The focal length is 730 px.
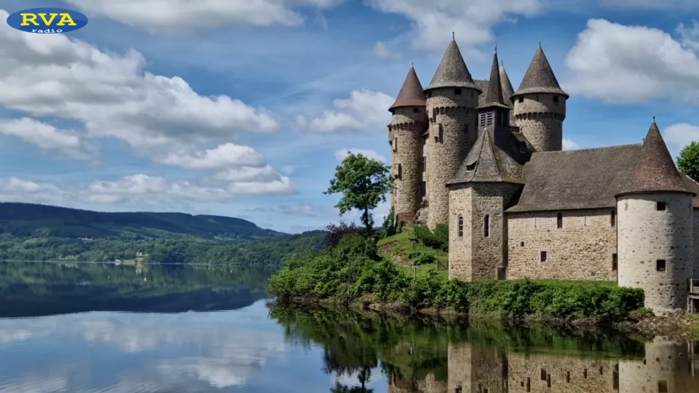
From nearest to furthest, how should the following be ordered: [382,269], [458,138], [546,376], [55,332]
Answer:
[546,376], [55,332], [382,269], [458,138]

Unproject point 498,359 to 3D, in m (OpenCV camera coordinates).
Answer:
(6.03, 6.62, 29.59)

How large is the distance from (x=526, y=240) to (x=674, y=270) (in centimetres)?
980

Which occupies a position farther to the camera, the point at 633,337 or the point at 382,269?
the point at 382,269

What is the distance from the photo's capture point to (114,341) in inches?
1508

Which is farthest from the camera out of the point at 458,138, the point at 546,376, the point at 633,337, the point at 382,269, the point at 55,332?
the point at 458,138

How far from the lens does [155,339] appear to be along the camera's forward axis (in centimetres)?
3966

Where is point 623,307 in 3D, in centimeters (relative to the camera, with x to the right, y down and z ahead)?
(1441, 582, 3847)

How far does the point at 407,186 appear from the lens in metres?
66.6

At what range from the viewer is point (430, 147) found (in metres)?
60.9

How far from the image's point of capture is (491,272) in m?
46.1

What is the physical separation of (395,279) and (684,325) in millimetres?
18343

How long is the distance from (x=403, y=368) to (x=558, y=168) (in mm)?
23447

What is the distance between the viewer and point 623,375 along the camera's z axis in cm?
2627

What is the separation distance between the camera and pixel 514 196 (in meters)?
47.2

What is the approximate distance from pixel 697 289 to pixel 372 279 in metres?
21.0

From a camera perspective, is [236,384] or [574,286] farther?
[574,286]

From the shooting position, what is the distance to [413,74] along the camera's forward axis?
68375 millimetres

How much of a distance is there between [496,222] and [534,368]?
1941 centimetres

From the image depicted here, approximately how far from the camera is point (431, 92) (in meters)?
60.1

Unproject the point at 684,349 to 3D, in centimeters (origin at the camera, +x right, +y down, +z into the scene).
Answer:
(1416, 649, 3091)

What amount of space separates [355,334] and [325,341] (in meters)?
2.35

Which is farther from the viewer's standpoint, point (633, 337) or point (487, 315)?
point (487, 315)
